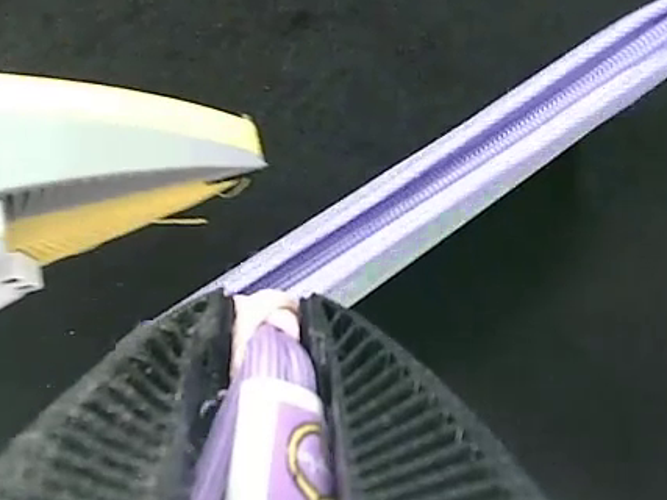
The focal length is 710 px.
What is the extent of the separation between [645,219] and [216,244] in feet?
0.591

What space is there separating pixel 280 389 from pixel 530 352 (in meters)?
0.209

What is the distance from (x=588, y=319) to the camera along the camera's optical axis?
301 mm

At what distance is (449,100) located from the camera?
293 millimetres

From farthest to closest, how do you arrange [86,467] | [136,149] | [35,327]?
[35,327]
[136,149]
[86,467]

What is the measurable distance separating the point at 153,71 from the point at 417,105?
110 millimetres

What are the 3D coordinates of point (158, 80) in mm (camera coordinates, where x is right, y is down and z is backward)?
(-72, -70, -285)

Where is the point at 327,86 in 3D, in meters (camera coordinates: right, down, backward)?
(-0.003, -0.068, -0.293)

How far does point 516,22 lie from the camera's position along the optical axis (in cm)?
29.6

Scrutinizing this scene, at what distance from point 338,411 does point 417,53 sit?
221mm

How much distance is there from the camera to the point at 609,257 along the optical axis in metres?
0.302

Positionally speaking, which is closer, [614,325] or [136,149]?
[136,149]

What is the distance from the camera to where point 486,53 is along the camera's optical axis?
29.5 cm

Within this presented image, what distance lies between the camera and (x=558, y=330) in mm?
300

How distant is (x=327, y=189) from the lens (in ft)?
0.952

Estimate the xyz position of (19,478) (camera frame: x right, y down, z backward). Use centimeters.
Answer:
(-3.8, 2.7, -8.6)

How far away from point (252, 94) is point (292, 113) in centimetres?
1.9

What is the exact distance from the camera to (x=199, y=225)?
0.937ft

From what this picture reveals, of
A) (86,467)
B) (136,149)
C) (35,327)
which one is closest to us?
(86,467)

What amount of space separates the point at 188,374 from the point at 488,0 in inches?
9.50

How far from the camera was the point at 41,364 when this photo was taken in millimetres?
278

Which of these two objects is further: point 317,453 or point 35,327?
point 35,327

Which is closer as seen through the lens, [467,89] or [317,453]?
[317,453]
